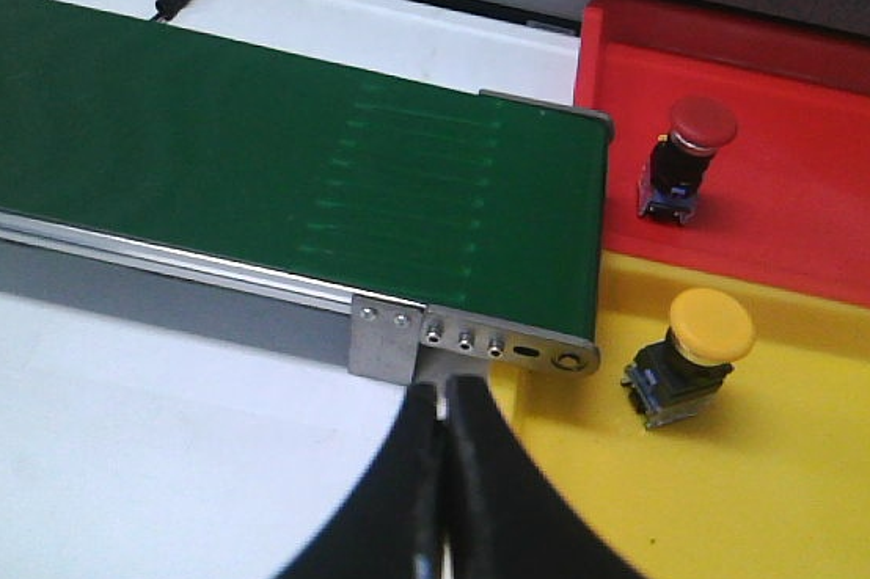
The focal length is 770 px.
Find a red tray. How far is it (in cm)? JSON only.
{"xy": [825, 201], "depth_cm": 51.0}
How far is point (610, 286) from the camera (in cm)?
42.9
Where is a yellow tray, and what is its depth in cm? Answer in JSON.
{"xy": [793, 502], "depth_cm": 37.5}
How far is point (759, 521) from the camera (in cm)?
36.8
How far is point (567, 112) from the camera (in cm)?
43.4
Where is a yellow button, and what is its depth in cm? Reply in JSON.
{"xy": [709, 322], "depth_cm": 34.5}
